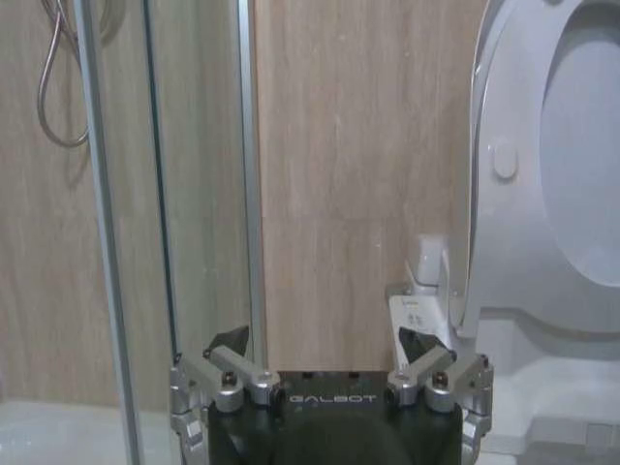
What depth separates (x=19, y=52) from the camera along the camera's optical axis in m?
0.82

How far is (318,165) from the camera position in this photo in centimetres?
80.2

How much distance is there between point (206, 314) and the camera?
0.69 metres

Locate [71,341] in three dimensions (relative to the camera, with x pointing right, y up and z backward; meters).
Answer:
(-0.701, -0.230, -0.910)

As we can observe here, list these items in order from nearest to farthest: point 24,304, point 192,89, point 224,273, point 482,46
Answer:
point 482,46
point 192,89
point 224,273
point 24,304

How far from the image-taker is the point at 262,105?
2.626ft

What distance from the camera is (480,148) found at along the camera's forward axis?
438 millimetres

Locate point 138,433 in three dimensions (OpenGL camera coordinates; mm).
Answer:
(-240, -203, -430)

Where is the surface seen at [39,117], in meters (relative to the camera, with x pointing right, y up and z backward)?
(-0.661, 0.212, -0.760)

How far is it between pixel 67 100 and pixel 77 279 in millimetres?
363

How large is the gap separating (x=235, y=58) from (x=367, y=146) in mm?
349

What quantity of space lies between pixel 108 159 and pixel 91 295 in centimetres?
67.8

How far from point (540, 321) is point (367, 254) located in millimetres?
426

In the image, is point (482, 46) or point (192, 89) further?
point (192, 89)

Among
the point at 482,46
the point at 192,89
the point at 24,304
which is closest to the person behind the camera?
the point at 482,46

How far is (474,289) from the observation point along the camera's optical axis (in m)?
0.43

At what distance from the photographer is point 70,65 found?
2.636 feet

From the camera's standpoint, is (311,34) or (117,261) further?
(311,34)

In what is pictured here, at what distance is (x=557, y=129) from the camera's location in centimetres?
47.8

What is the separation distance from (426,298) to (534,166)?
9.90 inches

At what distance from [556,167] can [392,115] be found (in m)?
0.37

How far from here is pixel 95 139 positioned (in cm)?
35.2
